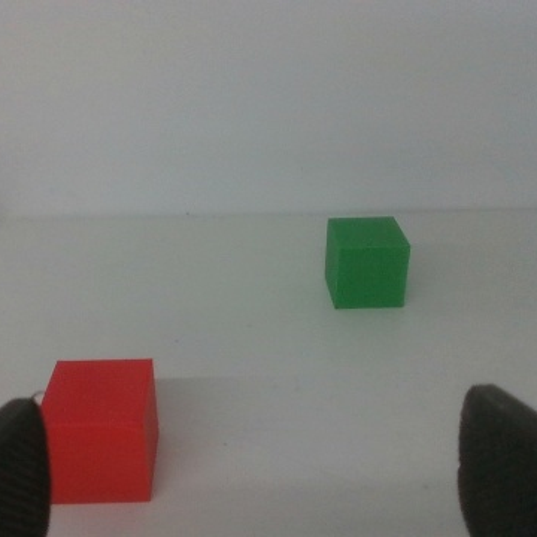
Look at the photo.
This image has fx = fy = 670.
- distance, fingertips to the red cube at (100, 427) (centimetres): 22
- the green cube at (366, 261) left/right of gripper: right
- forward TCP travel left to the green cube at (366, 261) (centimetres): 36
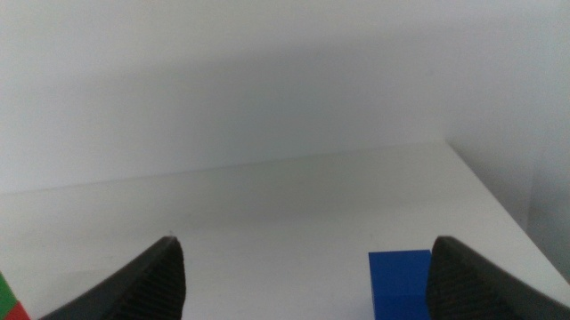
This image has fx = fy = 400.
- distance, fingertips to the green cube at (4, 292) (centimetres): 33
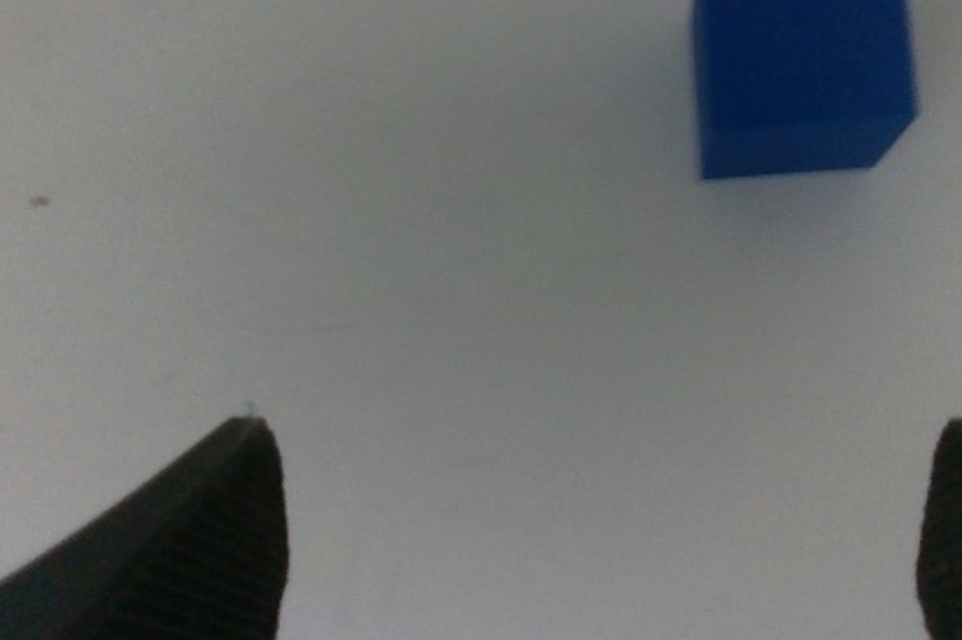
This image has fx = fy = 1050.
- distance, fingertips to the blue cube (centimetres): 16
